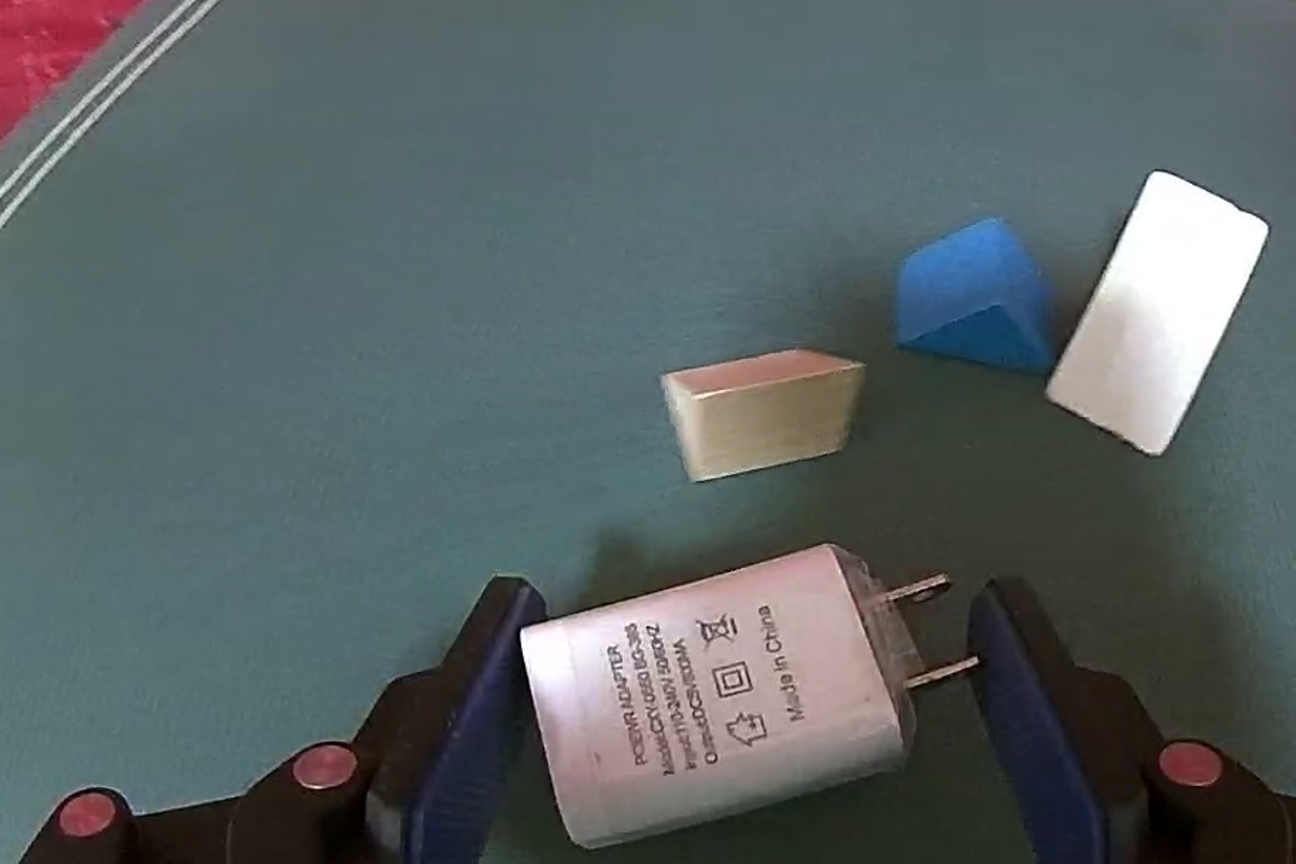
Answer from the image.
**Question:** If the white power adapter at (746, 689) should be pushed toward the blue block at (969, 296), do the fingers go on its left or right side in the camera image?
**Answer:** Left

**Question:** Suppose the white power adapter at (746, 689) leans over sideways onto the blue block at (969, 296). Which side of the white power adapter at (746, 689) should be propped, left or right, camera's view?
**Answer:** Right

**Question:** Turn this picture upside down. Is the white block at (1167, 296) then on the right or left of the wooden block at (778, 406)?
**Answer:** Left

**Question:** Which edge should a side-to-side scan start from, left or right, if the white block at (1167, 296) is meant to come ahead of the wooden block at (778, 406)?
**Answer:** Right

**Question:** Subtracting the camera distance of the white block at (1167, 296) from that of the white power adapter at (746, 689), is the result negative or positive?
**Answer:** Negative

